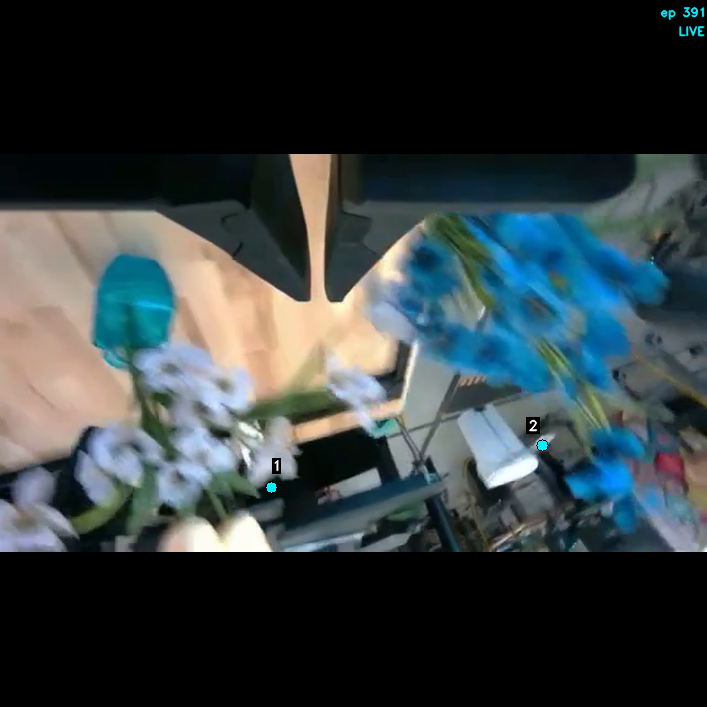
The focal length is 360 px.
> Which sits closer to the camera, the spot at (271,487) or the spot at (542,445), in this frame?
spot at (271,487)
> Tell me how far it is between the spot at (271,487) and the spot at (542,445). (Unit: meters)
4.07
